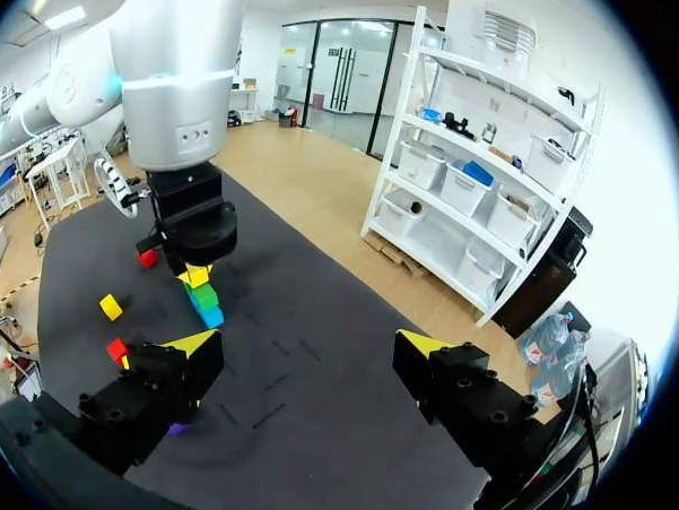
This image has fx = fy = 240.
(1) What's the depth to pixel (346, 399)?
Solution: 30.7 cm
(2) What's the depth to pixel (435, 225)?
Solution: 187.1 cm
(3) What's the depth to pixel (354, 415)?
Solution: 29.0 cm
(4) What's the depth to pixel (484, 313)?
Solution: 137.2 cm
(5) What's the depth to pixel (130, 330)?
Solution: 27.4 cm
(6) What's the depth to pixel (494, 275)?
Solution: 124.4 cm
